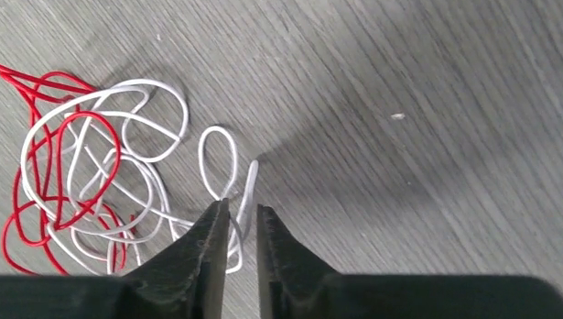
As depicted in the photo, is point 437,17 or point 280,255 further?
point 437,17

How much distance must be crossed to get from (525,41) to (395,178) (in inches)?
2.29

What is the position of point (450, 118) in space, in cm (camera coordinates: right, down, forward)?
(5.6, -1.3, 13.6)

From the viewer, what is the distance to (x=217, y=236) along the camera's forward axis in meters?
0.108

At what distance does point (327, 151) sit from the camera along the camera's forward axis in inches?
6.00

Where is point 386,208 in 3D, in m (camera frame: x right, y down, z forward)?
(0.040, 0.019, 0.157)

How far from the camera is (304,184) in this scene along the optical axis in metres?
0.162

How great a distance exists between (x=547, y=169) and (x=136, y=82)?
147 millimetres

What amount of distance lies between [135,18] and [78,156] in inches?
2.95

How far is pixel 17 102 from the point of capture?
0.593 ft

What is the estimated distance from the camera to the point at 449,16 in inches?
4.82

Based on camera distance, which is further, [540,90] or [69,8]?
[69,8]

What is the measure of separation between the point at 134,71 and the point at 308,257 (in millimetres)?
109

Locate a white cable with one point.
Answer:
(217,128)

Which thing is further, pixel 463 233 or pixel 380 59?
pixel 463 233

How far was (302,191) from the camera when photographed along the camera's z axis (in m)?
0.163

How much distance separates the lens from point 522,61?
123mm

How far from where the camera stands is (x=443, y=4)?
0.398 feet
